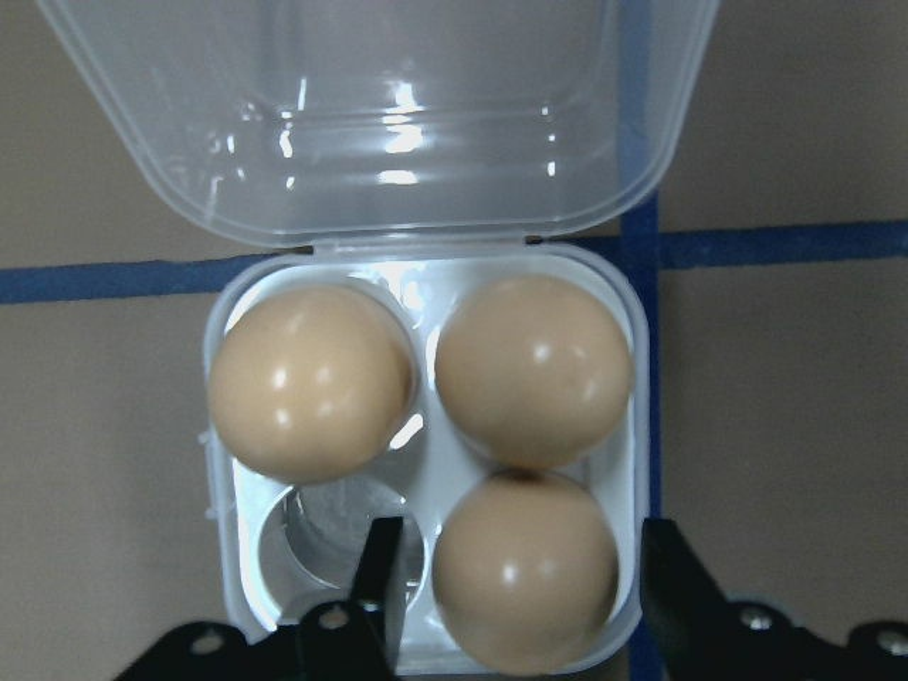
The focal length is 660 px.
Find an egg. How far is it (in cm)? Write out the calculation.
Location: (525, 573)
Opposite edges: (431, 569), (617, 579)
Size in the image = sqrt((617 - 431)**2 + (579 - 569)**2) = 186 px
Physical size ~ 4.0 cm
Depth = focal length * physical size / size in the image = 660 * 4.0 / 186 = 14.2 cm
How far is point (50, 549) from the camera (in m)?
0.192
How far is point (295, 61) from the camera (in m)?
0.173
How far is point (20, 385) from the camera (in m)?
0.187
